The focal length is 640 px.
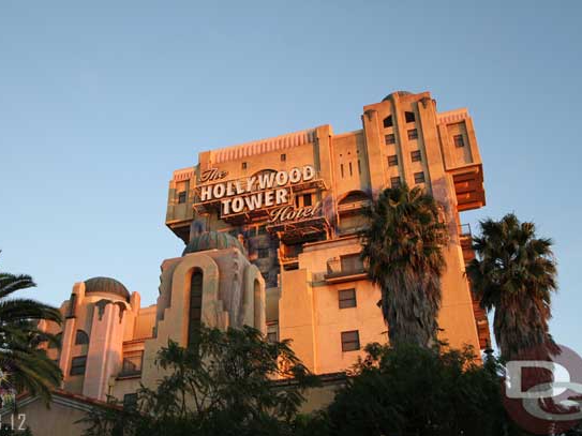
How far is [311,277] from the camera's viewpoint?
51.2m

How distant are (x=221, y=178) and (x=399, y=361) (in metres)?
50.9

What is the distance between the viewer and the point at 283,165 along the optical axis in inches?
2746

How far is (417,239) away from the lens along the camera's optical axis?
28816 millimetres

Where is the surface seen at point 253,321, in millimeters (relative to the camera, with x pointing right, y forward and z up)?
(-2308, 39588, -6396)

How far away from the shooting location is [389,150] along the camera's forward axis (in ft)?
220

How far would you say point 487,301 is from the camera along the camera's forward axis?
29.2 m

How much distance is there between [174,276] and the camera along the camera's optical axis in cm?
3949

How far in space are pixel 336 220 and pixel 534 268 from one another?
35.7 meters

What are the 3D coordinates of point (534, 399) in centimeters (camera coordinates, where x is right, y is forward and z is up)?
(839, 2237, -624)

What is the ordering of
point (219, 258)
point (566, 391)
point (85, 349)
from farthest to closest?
point (85, 349), point (219, 258), point (566, 391)

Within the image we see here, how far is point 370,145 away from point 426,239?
128 ft

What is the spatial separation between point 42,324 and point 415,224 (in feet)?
123

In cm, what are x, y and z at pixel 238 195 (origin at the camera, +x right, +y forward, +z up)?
(-559, 6847, 240)

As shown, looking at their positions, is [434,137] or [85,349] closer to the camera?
[85,349]

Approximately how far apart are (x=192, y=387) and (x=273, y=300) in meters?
31.7

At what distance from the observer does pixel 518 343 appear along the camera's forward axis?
26.6 m

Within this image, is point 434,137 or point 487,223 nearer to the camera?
point 487,223

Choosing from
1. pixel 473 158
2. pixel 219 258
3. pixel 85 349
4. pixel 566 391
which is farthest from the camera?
pixel 473 158

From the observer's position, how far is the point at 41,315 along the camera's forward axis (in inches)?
1012

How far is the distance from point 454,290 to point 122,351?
2700 centimetres

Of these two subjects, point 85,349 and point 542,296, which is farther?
point 85,349

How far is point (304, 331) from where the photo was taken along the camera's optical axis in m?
48.3
